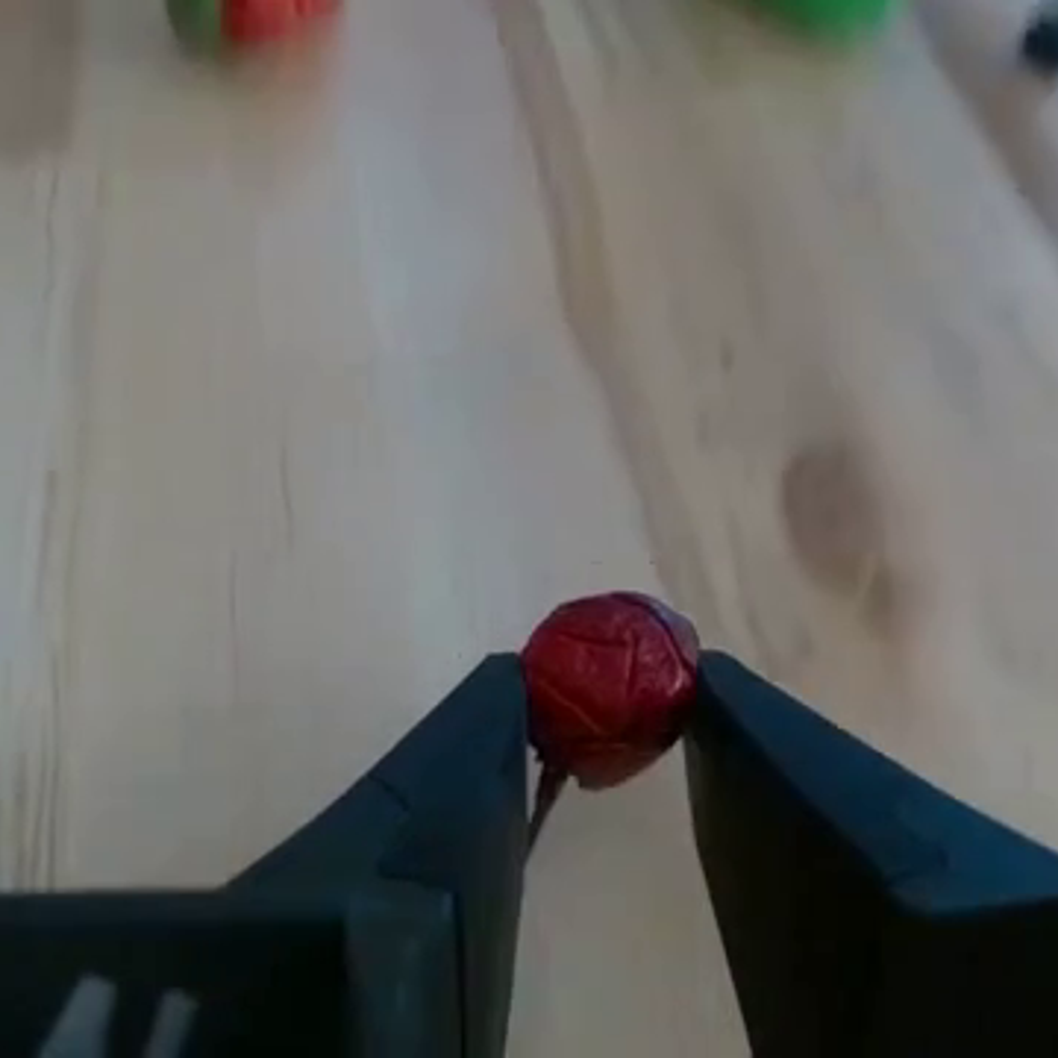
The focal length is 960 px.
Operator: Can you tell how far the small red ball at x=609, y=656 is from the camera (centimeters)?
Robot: 9.5 cm
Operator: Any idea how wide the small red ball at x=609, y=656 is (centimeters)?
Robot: 1.7 cm
